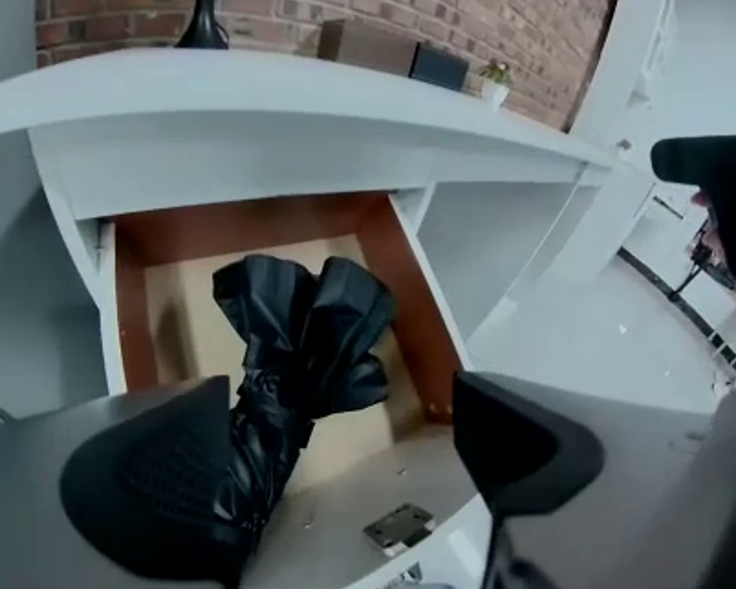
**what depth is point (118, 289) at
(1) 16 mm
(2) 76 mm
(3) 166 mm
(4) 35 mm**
(3)

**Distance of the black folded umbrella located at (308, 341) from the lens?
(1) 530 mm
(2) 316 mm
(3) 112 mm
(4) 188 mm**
(4)

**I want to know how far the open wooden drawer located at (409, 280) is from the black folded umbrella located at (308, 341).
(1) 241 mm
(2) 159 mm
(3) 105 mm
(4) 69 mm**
(2)

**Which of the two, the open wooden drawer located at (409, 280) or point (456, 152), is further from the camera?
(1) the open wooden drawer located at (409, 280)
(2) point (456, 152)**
(1)

